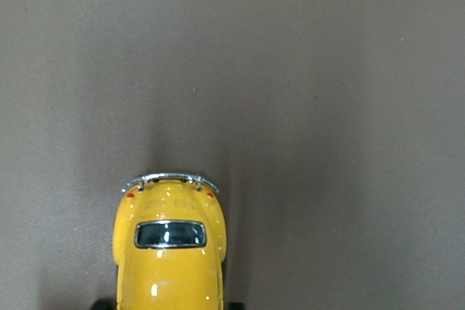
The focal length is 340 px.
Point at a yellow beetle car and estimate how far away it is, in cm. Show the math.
Pixel: (168, 234)
Endpoints: (117, 285), (222, 285)
Apparent size = 222 − 117 = 105 px
Real size ≈ 4.0 cm
Distance = focal length × real size ÷ apparent size = 340 × 4.0 ÷ 105 = 13.0 cm
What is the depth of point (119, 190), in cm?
15.9
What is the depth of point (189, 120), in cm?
16.2
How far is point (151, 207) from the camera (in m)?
0.132
